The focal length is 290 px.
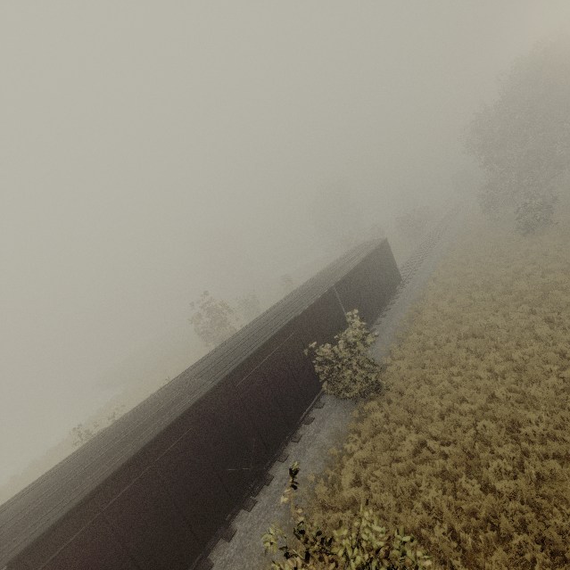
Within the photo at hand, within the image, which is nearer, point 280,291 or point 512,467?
point 512,467

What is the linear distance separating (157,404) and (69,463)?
2.57 meters

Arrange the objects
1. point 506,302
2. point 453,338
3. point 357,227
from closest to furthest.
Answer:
point 453,338, point 506,302, point 357,227

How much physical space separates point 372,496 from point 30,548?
9.09m

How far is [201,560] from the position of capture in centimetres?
912

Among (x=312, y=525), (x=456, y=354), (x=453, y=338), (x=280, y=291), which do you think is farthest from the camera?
(x=280, y=291)

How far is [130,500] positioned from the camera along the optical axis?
7.29 metres

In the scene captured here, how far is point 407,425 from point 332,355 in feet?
13.4

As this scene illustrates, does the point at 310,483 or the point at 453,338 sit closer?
the point at 310,483

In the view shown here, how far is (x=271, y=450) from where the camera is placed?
35.0ft

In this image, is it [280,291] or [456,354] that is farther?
[280,291]

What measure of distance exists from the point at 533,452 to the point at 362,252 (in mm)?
13652

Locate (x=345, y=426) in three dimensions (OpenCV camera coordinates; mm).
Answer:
(2643, 6177, 12424)

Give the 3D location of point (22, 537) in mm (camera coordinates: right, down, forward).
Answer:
(-5569, 5364, 6079)

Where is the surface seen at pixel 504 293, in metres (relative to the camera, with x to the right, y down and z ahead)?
(13.85, 0.51, 17.99)

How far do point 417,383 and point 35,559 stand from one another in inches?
533

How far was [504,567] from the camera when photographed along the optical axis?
6381mm

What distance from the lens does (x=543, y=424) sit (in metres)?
8.71

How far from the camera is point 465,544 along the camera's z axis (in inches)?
282

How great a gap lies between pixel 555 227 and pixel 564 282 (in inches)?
419

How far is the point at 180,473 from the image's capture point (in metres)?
8.26

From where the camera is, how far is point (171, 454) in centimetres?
819

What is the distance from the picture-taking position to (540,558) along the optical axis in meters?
6.32
